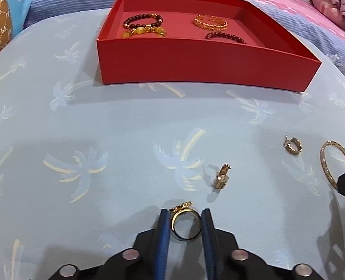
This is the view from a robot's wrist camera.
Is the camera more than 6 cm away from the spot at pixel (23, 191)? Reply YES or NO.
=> YES
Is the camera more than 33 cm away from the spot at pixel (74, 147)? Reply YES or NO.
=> NO
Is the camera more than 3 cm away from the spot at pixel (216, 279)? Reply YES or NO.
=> YES
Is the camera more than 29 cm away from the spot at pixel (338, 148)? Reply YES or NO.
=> NO
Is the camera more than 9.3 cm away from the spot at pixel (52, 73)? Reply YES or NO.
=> YES
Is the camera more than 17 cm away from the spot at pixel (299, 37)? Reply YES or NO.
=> YES
